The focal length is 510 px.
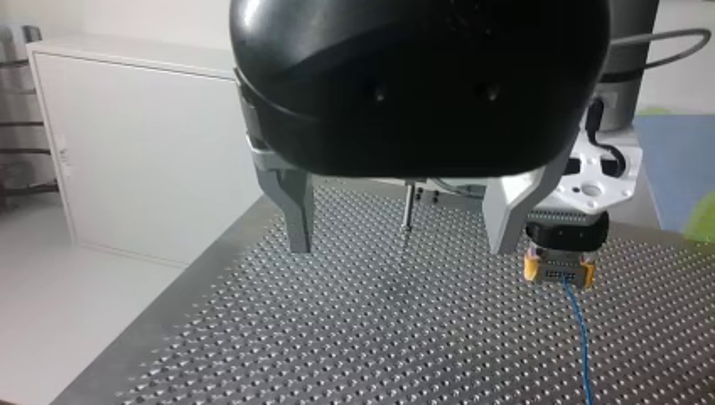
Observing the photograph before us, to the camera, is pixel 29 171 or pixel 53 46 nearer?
pixel 53 46

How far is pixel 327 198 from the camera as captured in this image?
0.874m

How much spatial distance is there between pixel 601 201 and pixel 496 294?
1.044 feet

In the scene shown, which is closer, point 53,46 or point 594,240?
point 594,240

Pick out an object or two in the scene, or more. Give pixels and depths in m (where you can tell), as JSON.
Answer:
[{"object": "connector", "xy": [559, 269], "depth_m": 0.510}, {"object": "cable", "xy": [584, 340]}, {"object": "white cabinet", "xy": [144, 159], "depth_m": 1.637}]

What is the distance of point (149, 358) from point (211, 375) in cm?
6.9

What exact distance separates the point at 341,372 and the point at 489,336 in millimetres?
182

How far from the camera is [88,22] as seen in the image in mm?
1706

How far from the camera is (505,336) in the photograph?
0.594m

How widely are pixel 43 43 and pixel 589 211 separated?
1.735 m

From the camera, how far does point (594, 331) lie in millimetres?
615

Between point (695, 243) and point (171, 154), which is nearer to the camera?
point (695, 243)

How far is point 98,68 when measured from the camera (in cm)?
152.4

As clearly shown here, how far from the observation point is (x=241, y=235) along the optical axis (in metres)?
0.743

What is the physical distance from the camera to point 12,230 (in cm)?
196.2

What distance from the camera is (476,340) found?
0.586 m

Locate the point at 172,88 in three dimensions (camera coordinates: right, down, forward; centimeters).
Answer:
(-55.2, -37.7, 149.1)

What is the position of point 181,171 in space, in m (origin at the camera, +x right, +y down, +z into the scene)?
(-0.575, -0.149, 1.622)
